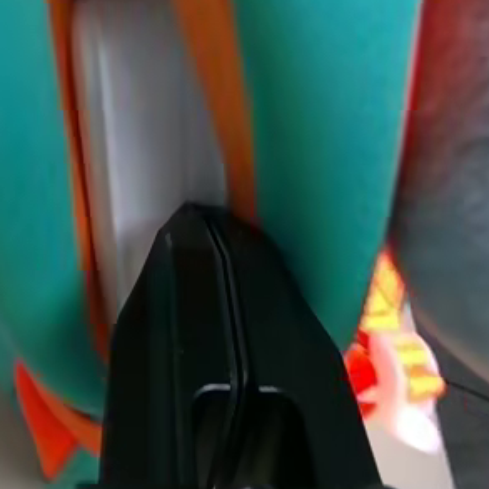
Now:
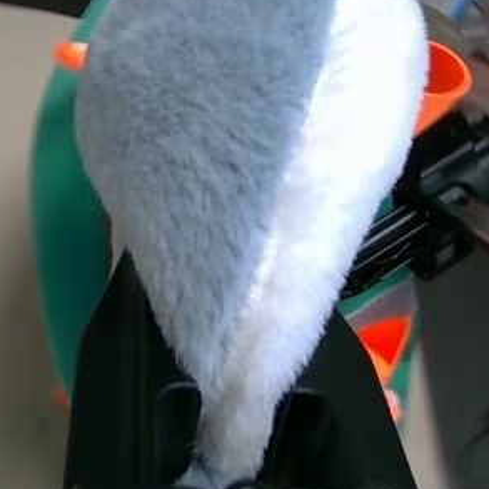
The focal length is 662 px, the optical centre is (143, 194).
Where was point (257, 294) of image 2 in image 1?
moved
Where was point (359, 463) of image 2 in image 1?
on the gripper
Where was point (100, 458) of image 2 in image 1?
on the gripper
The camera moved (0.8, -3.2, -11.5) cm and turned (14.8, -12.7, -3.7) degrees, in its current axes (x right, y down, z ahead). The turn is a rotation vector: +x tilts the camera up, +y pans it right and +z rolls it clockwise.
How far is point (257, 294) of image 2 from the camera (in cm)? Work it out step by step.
Same point in image 1: it moved, so can't triangulate
Depth by eye: about 8.1 cm
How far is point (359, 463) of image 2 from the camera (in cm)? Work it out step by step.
Same point in image 1: it moves with the camera, so can't triangulate
Depth by eye: about 7.4 cm
